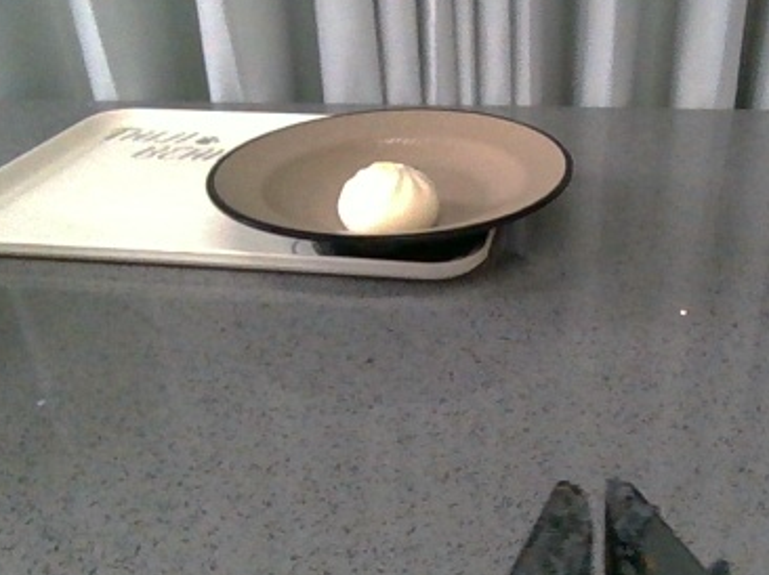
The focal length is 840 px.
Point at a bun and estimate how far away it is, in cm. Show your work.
Location: (389, 194)
Edges: (339, 198), (438, 198)
Size in pixels = 438 − 339 = 99 px
Real size ≈ 5.6 cm
Distance = focal length × real size ÷ size in pixels = 840 × 5.6 ÷ 99 = 47.5 cm
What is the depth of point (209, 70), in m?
0.803
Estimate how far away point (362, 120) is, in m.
0.611
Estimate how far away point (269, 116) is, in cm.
74.9
